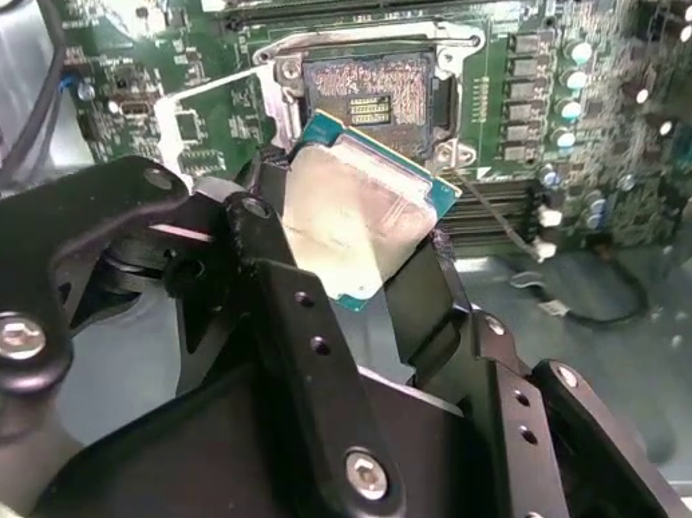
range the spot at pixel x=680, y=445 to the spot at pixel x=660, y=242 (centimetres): 13.1
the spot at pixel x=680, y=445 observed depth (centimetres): 20.8
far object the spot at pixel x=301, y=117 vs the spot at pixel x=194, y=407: spot at pixel x=301, y=117
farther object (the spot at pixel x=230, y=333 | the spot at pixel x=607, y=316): spot at pixel x=607, y=316
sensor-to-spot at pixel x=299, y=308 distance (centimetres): 8.3
